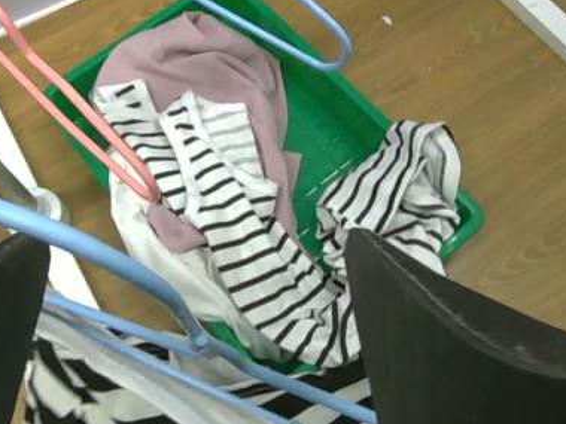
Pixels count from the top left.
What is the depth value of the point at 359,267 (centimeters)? 13.4 cm
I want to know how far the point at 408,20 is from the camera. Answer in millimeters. 668 mm
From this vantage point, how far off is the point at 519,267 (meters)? 0.576 m
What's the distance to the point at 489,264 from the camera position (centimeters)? 57.6 cm
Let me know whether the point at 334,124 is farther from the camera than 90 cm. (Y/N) N
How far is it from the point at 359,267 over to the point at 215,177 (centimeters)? 40.0 cm
